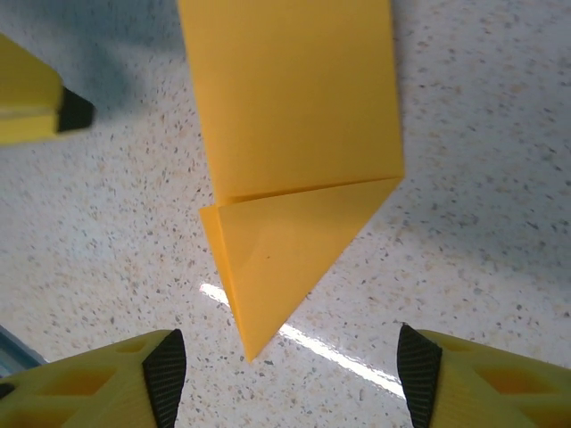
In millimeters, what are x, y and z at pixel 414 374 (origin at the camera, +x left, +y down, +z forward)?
(-31, 38, 83)

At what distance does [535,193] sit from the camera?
155 millimetres

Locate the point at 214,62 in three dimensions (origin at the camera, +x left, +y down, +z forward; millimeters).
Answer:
(34, -72, 162)

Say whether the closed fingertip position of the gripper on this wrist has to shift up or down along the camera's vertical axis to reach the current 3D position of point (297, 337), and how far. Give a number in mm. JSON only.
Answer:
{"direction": "down", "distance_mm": 33}

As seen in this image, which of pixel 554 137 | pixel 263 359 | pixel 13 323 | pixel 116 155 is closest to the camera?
pixel 554 137

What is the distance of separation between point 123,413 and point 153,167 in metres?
0.198

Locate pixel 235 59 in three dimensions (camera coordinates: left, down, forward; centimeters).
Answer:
(2.4, -7.4, 16.3)

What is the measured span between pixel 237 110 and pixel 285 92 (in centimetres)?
2.5

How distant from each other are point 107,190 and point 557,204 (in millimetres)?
269

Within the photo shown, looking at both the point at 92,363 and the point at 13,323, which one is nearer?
the point at 92,363

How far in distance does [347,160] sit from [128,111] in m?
0.165

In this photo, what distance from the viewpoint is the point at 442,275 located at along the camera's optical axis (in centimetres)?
17.0

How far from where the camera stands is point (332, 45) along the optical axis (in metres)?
0.169

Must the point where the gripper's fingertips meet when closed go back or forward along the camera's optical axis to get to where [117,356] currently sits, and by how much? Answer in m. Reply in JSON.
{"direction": "back", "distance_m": 0.019}

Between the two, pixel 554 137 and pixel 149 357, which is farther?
pixel 554 137

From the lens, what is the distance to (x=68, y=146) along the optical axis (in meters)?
0.268

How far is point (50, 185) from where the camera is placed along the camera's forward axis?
0.276m

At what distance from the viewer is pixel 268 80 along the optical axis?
165 mm

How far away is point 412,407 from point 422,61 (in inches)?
6.18

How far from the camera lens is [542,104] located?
0.154m

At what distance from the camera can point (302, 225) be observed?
18.1 cm

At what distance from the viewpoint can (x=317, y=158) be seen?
0.175 meters

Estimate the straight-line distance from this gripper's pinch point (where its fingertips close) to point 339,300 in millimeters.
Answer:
100

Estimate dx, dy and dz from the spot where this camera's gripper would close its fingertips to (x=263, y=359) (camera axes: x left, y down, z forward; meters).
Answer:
(0.015, 0.050, 0.113)

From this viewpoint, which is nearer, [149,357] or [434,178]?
[149,357]

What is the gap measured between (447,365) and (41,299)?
1.031ft

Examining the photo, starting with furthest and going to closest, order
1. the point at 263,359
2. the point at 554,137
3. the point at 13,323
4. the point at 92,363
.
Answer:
the point at 13,323
the point at 263,359
the point at 554,137
the point at 92,363
